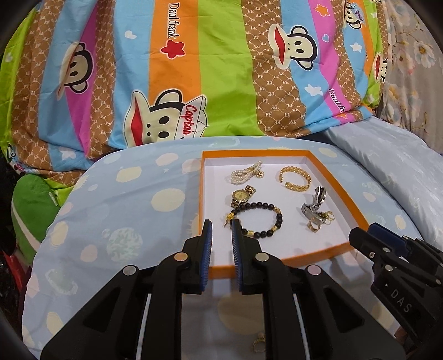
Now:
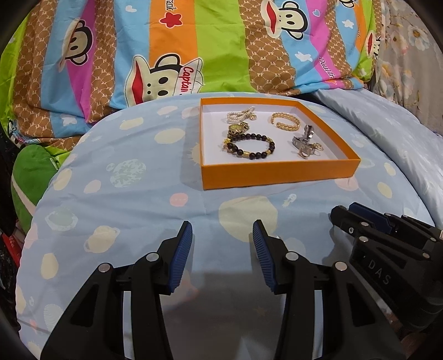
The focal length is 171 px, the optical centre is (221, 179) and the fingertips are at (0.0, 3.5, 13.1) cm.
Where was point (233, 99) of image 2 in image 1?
[239, 151]
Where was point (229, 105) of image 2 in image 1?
[234, 159]
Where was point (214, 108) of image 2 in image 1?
[217, 162]
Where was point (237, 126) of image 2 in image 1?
[242, 193]
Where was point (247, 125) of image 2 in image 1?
[252, 190]
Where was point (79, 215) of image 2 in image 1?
[78, 282]
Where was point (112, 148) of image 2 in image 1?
[108, 207]
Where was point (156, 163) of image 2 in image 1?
[153, 237]
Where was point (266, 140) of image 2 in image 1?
[273, 210]
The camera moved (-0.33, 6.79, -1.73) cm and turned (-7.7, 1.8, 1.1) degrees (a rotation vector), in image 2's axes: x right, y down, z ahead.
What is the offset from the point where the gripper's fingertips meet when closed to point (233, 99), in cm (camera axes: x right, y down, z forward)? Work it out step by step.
In image 1: (239, 151)
Lens distortion: too large to triangulate
Depth: about 30.7 cm
Right of the camera: about 2.4 cm
Down from the camera: about -15.8 cm
From the fingertips = (right, down, depth) - fingertips = (2.4, -15.8, 30.7) - (0.0, 3.5, 13.1) = (2.4, -19.3, 17.6) cm
Between the fingers? no
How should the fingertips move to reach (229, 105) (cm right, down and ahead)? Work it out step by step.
In image 1: (234, 159)
Lens distortion: too large to triangulate
Depth: about 31.2 cm
Right of the camera: about 1.6 cm
Down from the camera: about -14.6 cm
From the fingertips = (right, down, depth) - fingertips = (1.6, -14.6, 31.2) - (0.0, 3.5, 13.1) = (1.6, -18.1, 18.1) cm
Between the fingers? no
